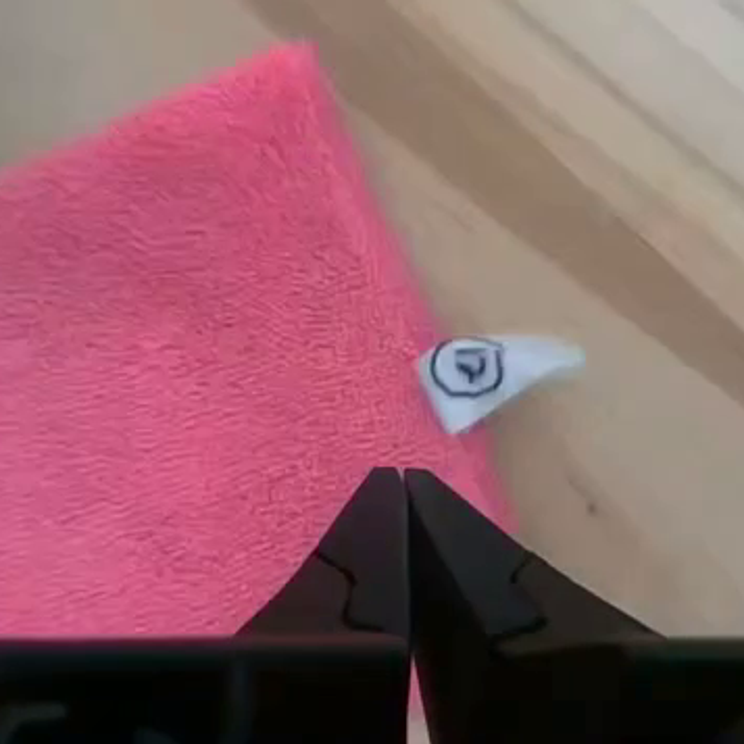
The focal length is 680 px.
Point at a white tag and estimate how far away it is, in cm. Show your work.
Location: (474, 372)
Endpoints: (429, 398), (546, 338)
Apparent size = sqrt((546 - 429)^2 + (398 - 338)^2) = 131 px
Real size: about 3.4 cm
Depth = focal length * real size / apparent size = 680 * 3.4 / 131 = 17.6 cm
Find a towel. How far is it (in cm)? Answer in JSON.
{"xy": [53, 403], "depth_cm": 18.0}
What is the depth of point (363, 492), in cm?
9.7
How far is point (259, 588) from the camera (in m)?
0.17
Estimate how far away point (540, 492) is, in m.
0.17
